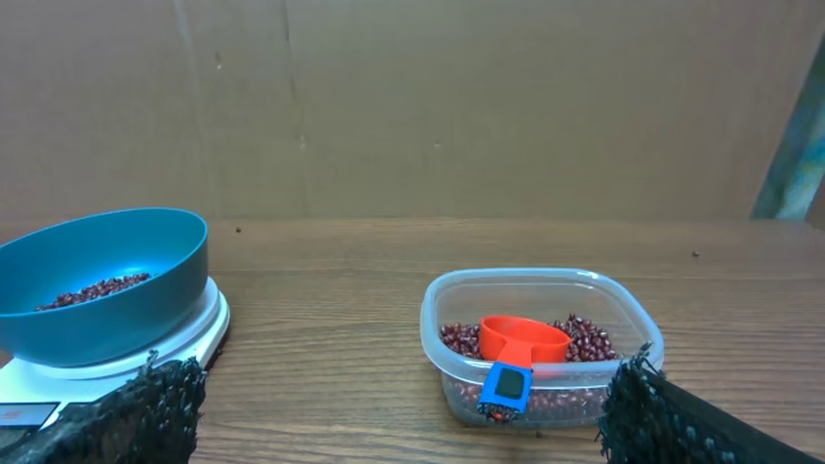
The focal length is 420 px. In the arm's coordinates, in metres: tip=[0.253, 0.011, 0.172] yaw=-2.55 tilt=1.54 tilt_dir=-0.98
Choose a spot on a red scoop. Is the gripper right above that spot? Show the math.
Red scoop: at (508, 346)
Spot straight below the gripper: below the image
Offset right in the image ≈ 0.062 m
Offset up in the image ≈ 0.138 m
Image right, in the arm's axes = (cos(yaw), sin(yaw)) = (cos(-2.55), sin(-2.55)) = (-0.830, -0.558)
Image up, in the arm's axes = (-sin(yaw), cos(yaw)) = (0.558, -0.830)
Move = offset right × image right + offset up × image up = 0.062 × (-0.830, -0.558) + 0.138 × (0.558, -0.830) = (0.026, -0.149) m
Goal = tip + move = (0.253, 0.011) + (0.026, -0.149) = (0.279, -0.138) m
Length of the move = √(0.026² + (-0.149)²) = 0.151 m
Lined up (within 0.02 m)? 0.151 ≥ 0.02, so no
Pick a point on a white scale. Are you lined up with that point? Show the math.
White scale: at (39, 387)
Spot straight below the gripper: below the image
Offset right in the image ≈ -0.277 m
Offset up in the image ≈ 0.154 m
Image right, in the arm's axes = (cos(yaw), sin(yaw)) = (cos(-2.55), sin(-2.55)) = (-0.830, -0.558)
Image up, in the arm's axes = (-sin(yaw), cos(yaw)) = (0.558, -0.830)
Move = offset right × image right + offset up × image up = -0.277 × (-0.830, -0.558) + 0.154 × (0.558, -0.830) = (0.316, 0.027) m
Goal = tip + move = (0.253, 0.011) + (0.316, 0.027) = (0.569, 0.038) m
Length of the move = √(0.316² + 0.027²) = 0.317 m
Lined up (within 0.02 m)? 0.317 ≥ 0.02, so no
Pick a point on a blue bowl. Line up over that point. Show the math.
Blue bowl: at (126, 242)
Spot straight below the gripper: below the image
Offset right in the image ≈ -0.278 m
Offset up in the image ≈ 0.286 m
Image right, in the arm's axes = (cos(yaw), sin(yaw)) = (cos(-2.55), sin(-2.55)) = (-0.830, -0.558)
Image up, in the arm's axes = (-sin(yaw), cos(yaw)) = (0.558, -0.830)
Move = offset right × image right + offset up × image up = -0.278 × (-0.830, -0.558) + 0.286 × (0.558, -0.830) = (0.390, -0.082) m
Goal = tip + move = (0.253, 0.011) + (0.390, -0.082) = (0.643, -0.071) m
Length of the move = √(0.390² + (-0.082)²) = 0.399 m
Lined up before the move (within 0.02 m)? 0.399 ≥ 0.02, so no
